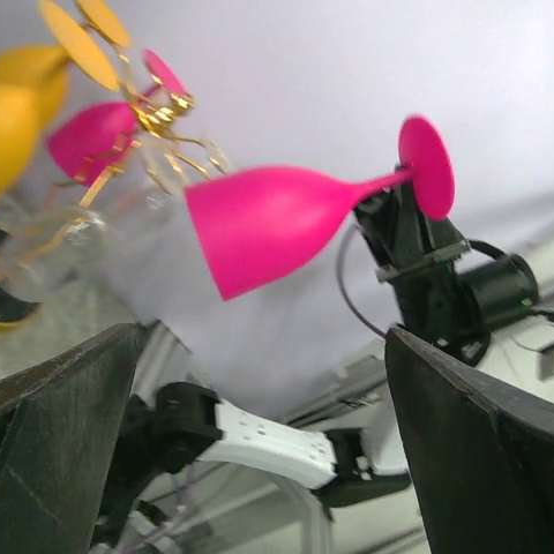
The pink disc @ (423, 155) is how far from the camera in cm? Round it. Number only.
31
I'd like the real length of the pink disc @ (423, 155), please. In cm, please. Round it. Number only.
7
